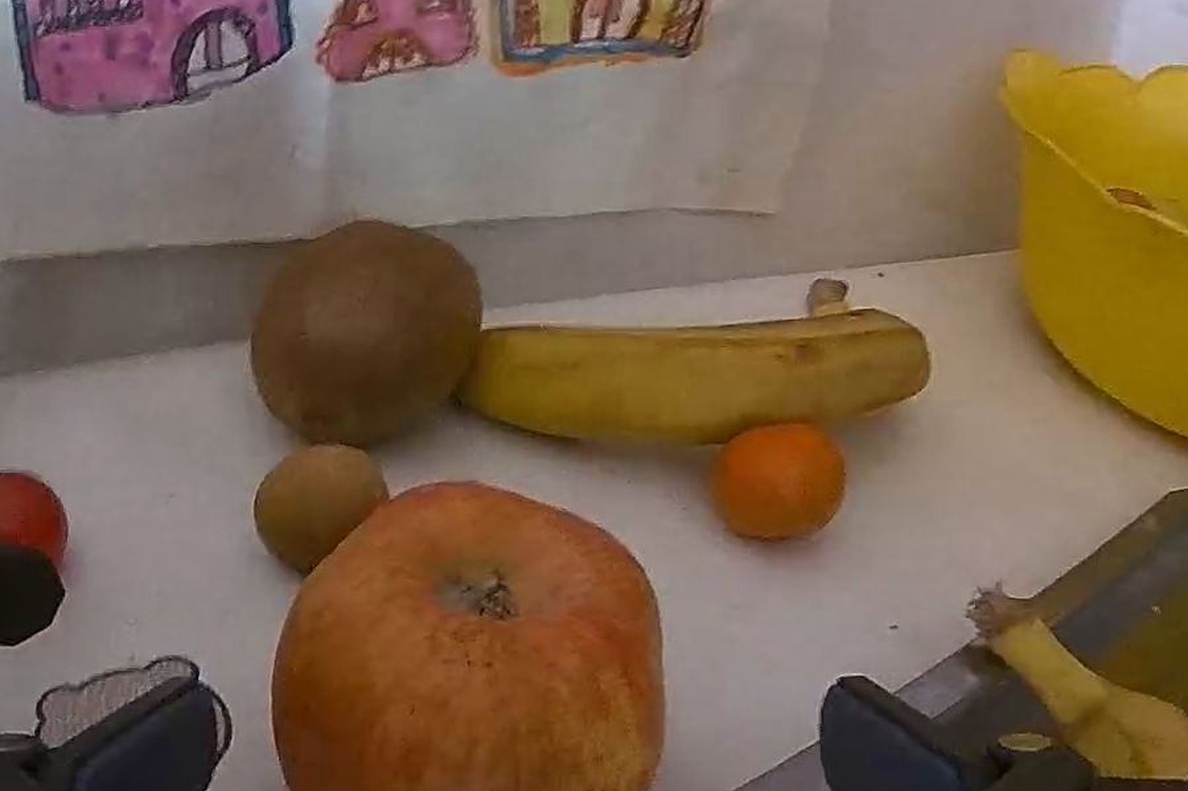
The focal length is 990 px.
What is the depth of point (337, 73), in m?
0.256
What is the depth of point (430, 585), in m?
0.139
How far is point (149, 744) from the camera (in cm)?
9.9
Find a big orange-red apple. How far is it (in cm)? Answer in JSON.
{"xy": [468, 689], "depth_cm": 12.7}
